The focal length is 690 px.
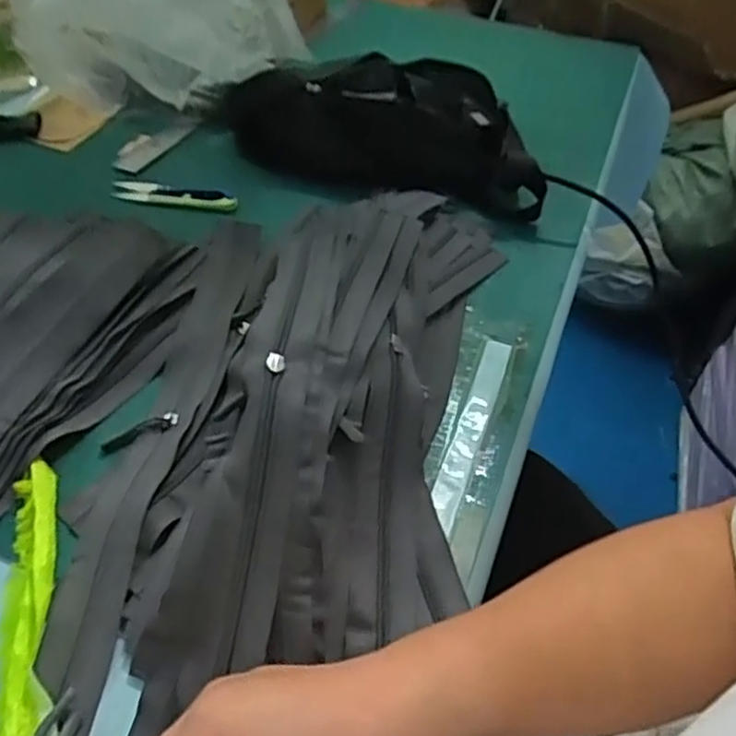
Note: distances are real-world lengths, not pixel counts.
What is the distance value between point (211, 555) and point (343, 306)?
0.581 feet

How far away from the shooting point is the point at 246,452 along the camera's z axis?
0.368 metres

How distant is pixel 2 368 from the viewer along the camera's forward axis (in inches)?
17.70

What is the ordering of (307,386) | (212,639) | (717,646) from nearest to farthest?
(717,646) < (212,639) < (307,386)

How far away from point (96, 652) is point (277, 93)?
48.2 cm

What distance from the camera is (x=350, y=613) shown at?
14.40 inches

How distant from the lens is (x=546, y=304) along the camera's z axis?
568 mm

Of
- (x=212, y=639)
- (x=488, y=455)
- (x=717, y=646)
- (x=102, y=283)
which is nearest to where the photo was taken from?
(x=717, y=646)

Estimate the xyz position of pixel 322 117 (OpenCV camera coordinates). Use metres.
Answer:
(-0.042, -0.230, 0.635)

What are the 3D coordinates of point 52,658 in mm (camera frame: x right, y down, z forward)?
(-164, 150, 358)

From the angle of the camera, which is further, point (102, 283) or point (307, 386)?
point (102, 283)

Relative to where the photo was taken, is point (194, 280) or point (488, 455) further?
point (194, 280)

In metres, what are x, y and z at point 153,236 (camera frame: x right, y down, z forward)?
(-0.179, -0.110, 0.579)

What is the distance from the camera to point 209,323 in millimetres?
518

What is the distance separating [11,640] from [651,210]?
134.7cm

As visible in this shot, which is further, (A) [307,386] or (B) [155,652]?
(A) [307,386]

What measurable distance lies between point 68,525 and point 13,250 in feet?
0.755

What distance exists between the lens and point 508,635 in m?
0.305

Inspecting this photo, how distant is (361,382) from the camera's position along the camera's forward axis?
42.2 centimetres

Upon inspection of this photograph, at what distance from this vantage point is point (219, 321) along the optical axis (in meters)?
0.520

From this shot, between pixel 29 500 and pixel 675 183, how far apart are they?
1.300 meters

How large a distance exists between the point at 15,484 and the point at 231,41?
437 mm

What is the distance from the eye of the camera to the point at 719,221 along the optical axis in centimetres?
137.1
